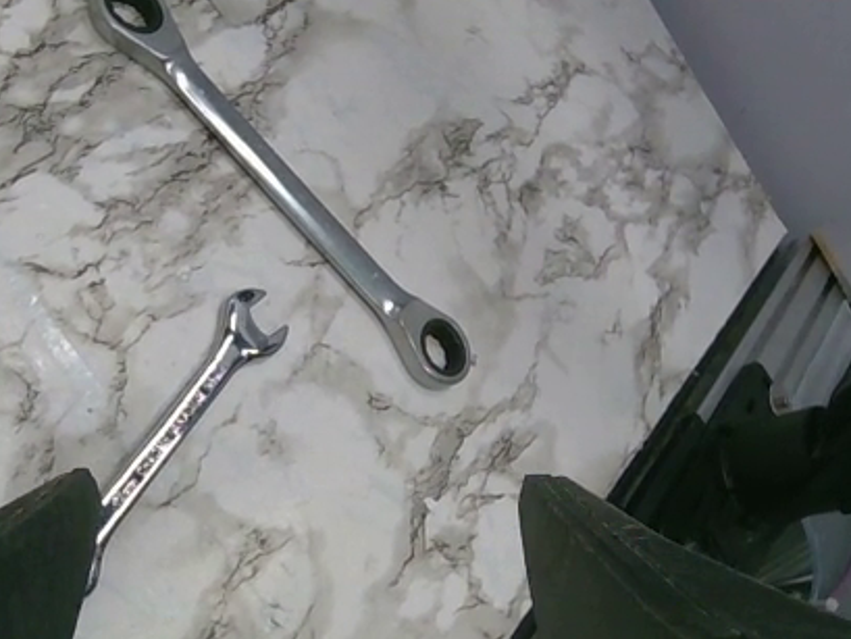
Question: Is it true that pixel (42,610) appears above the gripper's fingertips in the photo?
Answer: No.

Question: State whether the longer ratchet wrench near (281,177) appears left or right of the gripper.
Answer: Left, I think.

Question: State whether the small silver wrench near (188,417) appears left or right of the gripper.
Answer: Left, I think.

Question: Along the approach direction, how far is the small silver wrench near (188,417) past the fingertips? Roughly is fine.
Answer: It's 4 inches.

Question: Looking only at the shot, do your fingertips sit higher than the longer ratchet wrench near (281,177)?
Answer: No.

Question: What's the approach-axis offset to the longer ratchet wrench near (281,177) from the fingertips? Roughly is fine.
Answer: About 9 inches, forward only.

